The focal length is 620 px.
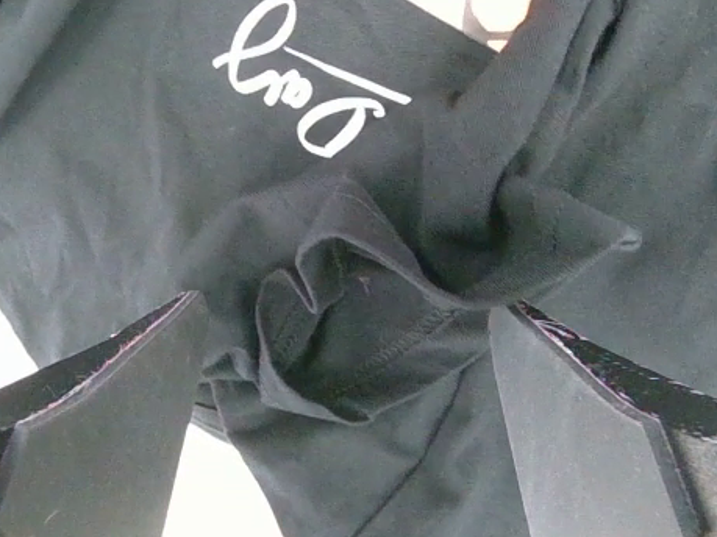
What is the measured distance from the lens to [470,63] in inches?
6.48

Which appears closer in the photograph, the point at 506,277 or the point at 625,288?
the point at 506,277

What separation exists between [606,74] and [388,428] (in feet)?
0.420

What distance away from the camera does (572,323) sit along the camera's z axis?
181mm

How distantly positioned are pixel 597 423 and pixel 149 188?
0.175m

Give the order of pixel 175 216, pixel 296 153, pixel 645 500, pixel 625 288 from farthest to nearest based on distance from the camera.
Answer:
pixel 175 216, pixel 296 153, pixel 625 288, pixel 645 500

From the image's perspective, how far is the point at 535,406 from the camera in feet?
0.389

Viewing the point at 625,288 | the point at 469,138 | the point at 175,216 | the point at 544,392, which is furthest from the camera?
the point at 175,216

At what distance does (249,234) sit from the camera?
0.198 meters

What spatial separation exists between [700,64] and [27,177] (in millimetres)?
224

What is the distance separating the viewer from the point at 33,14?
175 mm

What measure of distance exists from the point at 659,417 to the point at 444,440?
137 millimetres

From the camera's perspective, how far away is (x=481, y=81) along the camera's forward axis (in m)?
0.147

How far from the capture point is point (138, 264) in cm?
23.3

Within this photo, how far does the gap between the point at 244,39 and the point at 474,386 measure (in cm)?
13.1

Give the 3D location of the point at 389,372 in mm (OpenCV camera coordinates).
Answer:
(10, 35, 208)

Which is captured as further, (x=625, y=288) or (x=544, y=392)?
(x=625, y=288)

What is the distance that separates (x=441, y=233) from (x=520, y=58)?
1.89 inches

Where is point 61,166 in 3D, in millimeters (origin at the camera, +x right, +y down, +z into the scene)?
(-110, -38, 223)

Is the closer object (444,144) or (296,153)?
(444,144)

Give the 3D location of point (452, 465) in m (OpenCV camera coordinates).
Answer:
(0.031, 0.065, 0.207)

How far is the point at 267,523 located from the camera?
0.266 metres

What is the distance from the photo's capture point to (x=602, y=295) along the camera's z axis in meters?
0.175
